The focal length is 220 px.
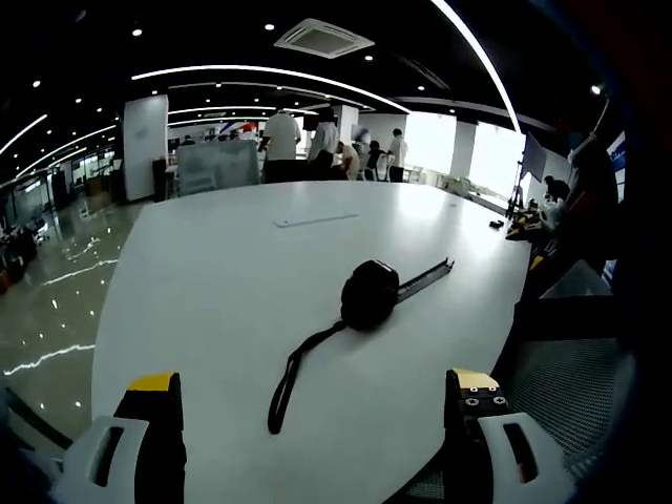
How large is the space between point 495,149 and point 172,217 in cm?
615.6

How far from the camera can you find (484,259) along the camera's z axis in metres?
0.56

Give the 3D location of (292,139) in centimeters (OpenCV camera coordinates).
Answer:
(-42.5, -173.7, 265.1)

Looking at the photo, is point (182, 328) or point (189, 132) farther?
point (189, 132)

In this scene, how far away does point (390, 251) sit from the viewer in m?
0.53

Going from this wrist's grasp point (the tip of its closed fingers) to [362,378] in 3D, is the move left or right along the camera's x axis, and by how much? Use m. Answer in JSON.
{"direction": "right", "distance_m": 0.042}

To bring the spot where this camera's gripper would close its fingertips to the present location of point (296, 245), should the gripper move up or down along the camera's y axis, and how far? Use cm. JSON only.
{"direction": "up", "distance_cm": 10.9}

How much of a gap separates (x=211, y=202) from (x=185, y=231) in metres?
0.31

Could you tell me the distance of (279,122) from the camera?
8.252ft

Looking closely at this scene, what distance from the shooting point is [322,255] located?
1.562 feet

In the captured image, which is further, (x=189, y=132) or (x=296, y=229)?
(x=189, y=132)

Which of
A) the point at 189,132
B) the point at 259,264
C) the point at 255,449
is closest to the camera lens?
the point at 255,449

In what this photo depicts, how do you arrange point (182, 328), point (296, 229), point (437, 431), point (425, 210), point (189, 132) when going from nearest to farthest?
point (437, 431) → point (182, 328) → point (296, 229) → point (425, 210) → point (189, 132)

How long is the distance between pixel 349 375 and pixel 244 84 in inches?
232.85

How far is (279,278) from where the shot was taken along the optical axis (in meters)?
0.39

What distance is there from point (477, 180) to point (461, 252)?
5.46m

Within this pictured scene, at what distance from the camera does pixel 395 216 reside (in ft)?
2.60

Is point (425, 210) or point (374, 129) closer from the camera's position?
point (425, 210)

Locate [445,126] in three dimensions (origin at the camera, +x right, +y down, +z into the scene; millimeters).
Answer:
(3275, -3772, 4433)

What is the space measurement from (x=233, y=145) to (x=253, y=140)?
12.1cm

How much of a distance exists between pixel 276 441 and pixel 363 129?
5791mm

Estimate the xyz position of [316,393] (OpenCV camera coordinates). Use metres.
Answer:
(-0.008, 0.138, 0.215)

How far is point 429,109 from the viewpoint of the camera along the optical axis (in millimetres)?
4609

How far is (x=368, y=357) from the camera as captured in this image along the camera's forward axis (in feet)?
0.86

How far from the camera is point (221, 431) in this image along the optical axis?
15.9 centimetres

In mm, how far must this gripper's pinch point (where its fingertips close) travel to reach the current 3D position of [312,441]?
122

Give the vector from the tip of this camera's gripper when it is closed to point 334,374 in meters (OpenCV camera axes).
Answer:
(0.009, 0.067, 0.123)
